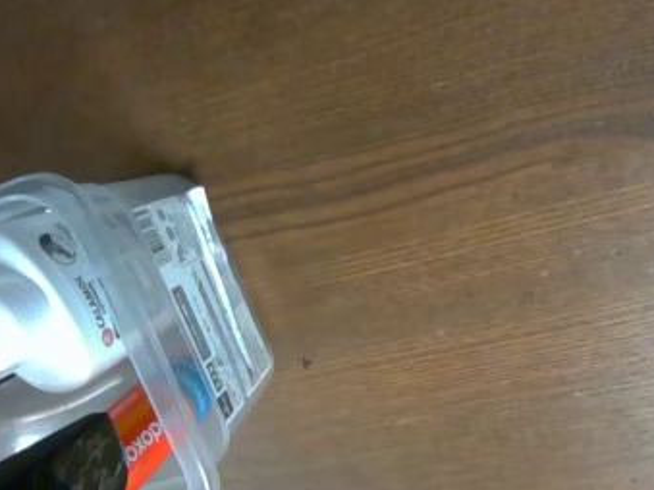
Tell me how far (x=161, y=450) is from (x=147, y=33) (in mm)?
181

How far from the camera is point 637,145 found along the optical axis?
0.246 meters

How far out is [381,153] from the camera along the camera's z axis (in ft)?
0.911

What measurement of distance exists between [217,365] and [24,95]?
6.55 inches

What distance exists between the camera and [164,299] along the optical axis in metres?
0.241

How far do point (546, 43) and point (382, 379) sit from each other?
171mm

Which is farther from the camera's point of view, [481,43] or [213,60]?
[213,60]

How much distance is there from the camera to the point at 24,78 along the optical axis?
0.317 m

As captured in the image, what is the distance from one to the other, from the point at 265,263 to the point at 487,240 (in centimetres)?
10.5

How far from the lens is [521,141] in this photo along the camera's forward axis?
0.851 feet

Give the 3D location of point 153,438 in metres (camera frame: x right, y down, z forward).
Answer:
(-0.057, 0.065, 0.225)

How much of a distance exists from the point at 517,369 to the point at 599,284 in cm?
5.5

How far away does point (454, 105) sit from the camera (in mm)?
264

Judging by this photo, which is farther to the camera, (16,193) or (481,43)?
(481,43)

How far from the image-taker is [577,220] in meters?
0.261

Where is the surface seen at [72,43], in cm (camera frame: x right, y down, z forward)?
(-11.6, -9.4, 30.6)

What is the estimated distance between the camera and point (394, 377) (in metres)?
0.302

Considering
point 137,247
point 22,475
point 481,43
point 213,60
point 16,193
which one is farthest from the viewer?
point 213,60

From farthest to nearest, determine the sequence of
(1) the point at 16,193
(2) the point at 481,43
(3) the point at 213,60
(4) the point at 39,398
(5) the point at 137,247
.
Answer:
(4) the point at 39,398 → (3) the point at 213,60 → (2) the point at 481,43 → (5) the point at 137,247 → (1) the point at 16,193

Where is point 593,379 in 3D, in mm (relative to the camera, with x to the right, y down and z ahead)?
(123, 62, 276)

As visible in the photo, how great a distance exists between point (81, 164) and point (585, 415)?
26.8 centimetres

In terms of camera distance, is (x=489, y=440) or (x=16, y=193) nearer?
(x=16, y=193)

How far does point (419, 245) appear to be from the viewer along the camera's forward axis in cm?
28.3
